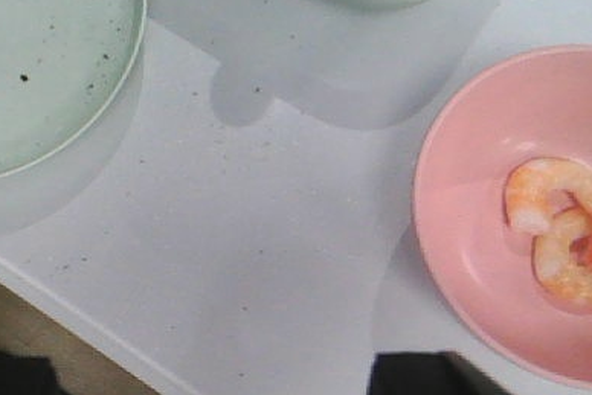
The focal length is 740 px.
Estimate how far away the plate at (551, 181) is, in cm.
29.5
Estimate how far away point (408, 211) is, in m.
0.35
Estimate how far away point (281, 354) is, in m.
0.33
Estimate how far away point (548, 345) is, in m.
0.32
